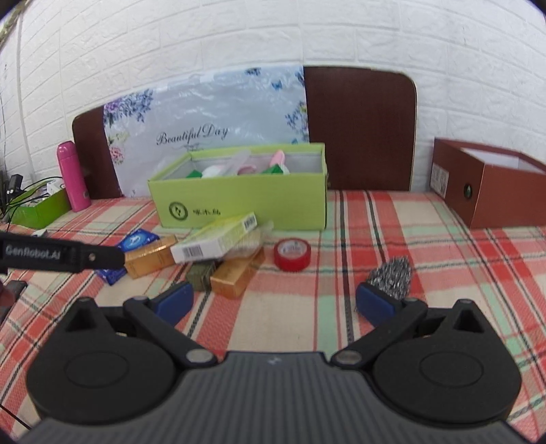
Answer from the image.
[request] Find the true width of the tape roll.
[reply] 4.5 cm.
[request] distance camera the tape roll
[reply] 30.5 cm.
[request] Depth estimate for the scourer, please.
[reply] 22.3 cm.
